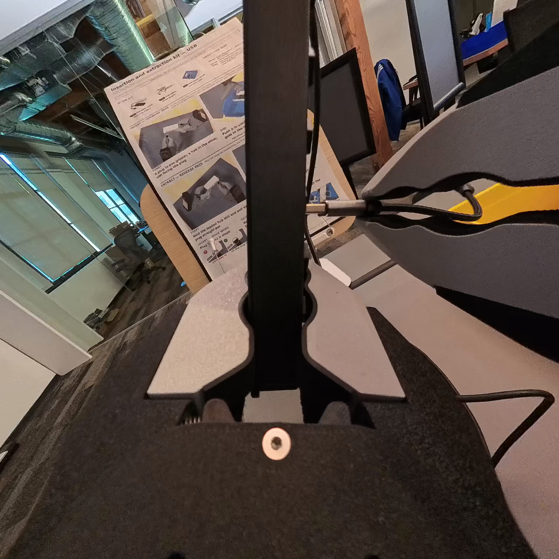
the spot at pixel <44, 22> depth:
174.0 cm.
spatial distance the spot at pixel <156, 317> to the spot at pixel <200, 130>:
285.6 cm.
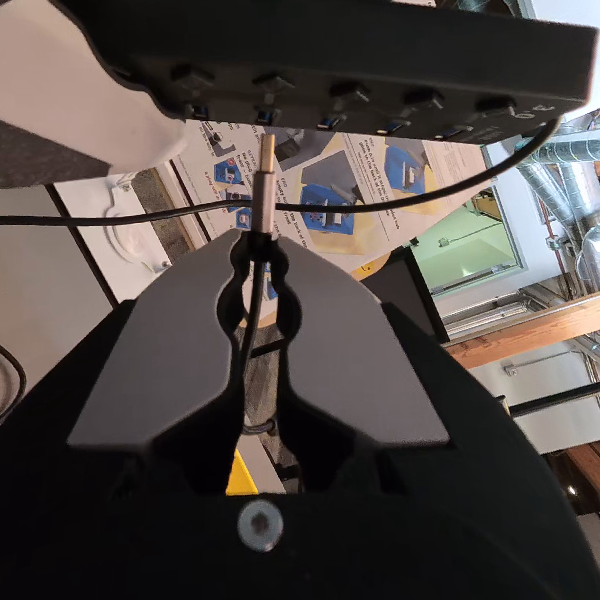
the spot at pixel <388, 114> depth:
12.0 cm.
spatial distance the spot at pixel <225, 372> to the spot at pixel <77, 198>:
46.4 cm.
